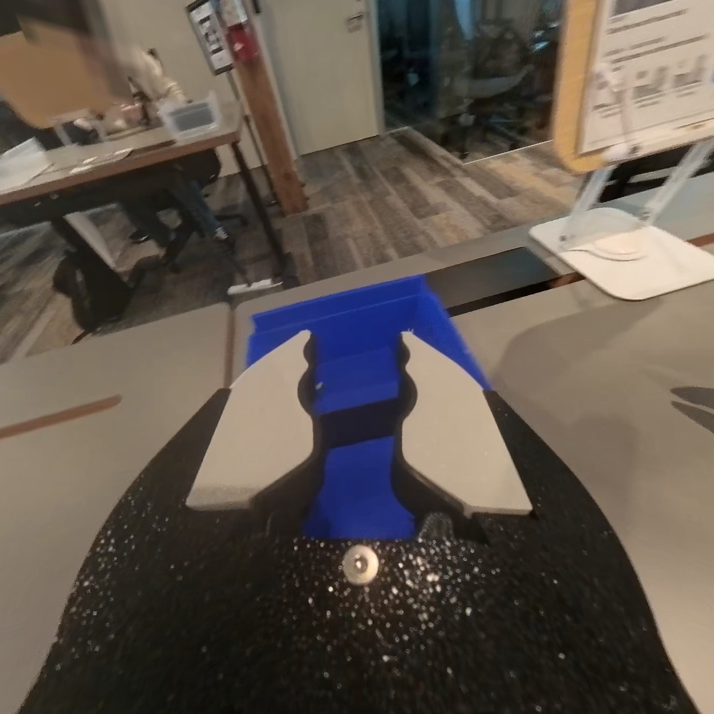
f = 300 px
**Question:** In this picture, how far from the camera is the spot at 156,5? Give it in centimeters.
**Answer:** 232.8cm, roughly.

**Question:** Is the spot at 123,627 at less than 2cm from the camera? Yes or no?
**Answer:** No.

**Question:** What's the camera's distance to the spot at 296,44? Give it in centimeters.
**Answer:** Around 265.2cm.

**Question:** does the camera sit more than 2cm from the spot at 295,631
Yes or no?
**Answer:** Yes.

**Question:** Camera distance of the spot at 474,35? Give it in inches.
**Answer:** Looks like 100.9in.

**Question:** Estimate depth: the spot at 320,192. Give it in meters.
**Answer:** Looks like 2.549m.

